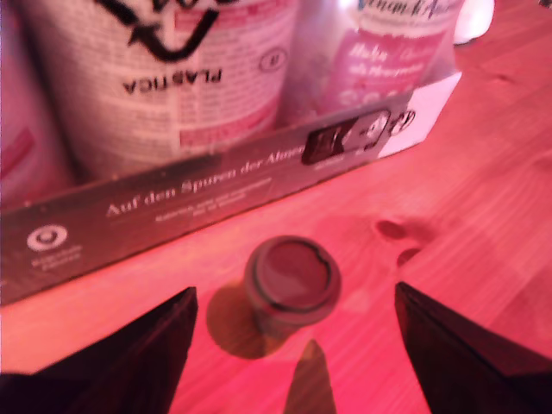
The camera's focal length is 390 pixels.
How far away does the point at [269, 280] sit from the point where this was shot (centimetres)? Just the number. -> 13.6
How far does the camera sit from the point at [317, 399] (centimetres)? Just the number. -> 15.4
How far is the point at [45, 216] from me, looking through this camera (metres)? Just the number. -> 0.130
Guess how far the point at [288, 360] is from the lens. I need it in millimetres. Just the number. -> 162
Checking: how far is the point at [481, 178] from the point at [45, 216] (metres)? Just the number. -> 0.242
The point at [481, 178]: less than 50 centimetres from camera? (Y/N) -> Y
